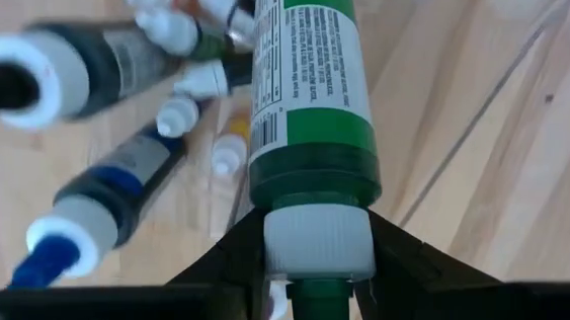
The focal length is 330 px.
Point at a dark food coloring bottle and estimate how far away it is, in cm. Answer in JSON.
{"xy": [56, 71], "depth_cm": 9.6}
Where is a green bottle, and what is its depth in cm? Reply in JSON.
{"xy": [313, 161], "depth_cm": 7.7}
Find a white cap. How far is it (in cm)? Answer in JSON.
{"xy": [79, 221], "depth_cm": 12.3}
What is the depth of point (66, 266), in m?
0.117
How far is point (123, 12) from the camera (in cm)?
17.5
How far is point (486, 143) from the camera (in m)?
0.196
